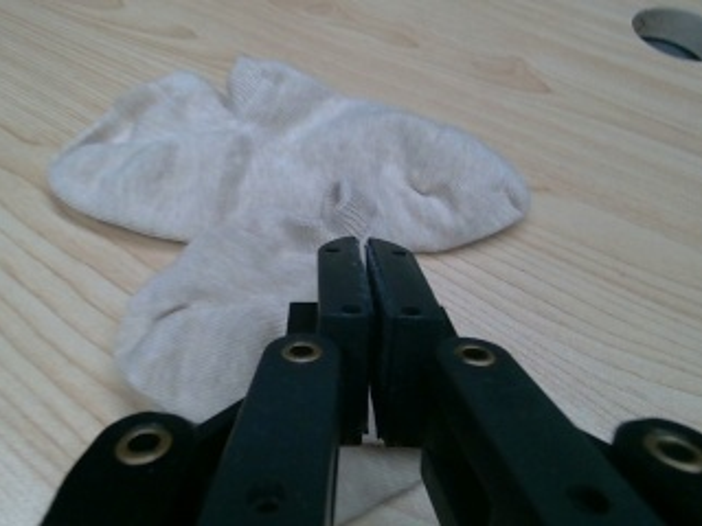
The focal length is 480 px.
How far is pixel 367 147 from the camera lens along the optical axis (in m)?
0.186

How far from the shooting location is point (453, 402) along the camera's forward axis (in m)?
0.068

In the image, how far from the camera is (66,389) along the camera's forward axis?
13.5 cm

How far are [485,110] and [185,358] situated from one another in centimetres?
16.8

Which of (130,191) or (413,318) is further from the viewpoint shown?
(130,191)

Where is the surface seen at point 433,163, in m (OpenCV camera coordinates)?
(0.030, -0.037, 0.178)

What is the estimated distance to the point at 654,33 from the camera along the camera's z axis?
0.279 meters

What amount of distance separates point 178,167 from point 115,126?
0.039m

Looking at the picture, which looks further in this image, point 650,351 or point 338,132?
point 338,132

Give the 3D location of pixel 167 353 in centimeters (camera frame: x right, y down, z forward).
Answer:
(-5.0, 2.5, 12.8)

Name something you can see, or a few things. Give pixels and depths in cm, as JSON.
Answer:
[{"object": "sock", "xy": [297, 176], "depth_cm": 18.3}]

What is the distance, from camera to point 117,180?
0.163 metres

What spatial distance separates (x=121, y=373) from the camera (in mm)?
139

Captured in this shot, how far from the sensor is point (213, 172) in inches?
6.72

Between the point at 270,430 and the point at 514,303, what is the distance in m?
0.125

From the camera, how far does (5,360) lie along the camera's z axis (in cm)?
13.8

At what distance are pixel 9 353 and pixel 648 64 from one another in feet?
0.992

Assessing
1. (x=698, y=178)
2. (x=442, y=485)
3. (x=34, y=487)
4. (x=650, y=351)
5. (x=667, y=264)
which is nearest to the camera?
(x=442, y=485)
